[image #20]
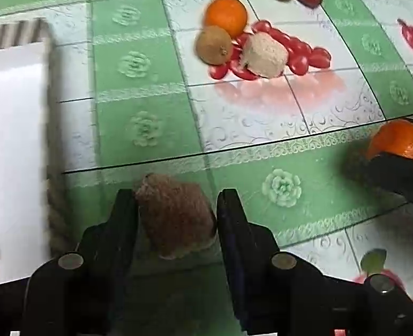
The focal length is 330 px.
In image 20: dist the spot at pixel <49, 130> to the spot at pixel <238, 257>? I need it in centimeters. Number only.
10.9
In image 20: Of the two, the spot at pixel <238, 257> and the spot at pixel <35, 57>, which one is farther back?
spot at pixel <35, 57>
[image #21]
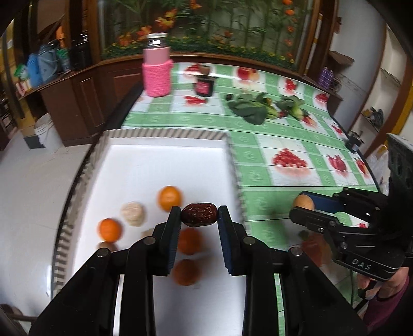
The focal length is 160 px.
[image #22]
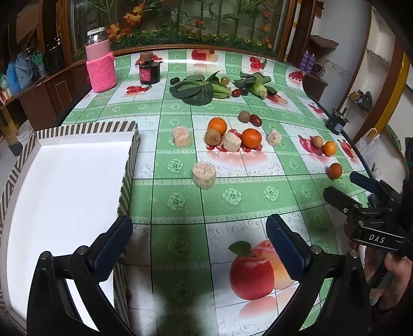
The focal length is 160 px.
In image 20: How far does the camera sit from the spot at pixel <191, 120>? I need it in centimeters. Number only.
19.1
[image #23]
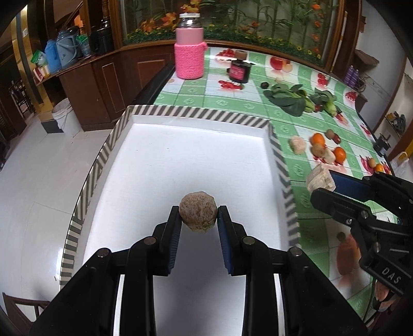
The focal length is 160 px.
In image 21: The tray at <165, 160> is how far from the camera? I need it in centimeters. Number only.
26.3
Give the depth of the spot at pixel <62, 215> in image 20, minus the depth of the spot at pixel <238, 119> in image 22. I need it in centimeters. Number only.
-14.6
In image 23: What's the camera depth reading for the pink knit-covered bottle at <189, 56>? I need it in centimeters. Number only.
32.0
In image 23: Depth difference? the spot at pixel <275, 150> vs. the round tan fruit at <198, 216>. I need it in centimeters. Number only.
9.6
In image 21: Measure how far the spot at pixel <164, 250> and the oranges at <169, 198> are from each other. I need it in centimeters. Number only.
11.8
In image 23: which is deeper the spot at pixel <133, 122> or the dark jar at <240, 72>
dark jar at <240, 72>
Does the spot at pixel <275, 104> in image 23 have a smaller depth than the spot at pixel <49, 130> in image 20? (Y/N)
N.
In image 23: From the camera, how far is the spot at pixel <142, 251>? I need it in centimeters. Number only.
6.8
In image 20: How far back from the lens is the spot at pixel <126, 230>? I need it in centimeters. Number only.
9.7
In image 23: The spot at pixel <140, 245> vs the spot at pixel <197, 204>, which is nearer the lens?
spot at pixel <140, 245>
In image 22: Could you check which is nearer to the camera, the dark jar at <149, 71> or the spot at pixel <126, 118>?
spot at pixel <126, 118>
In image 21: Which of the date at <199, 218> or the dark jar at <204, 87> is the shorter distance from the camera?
date
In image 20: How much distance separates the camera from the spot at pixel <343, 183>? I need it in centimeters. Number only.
18.8
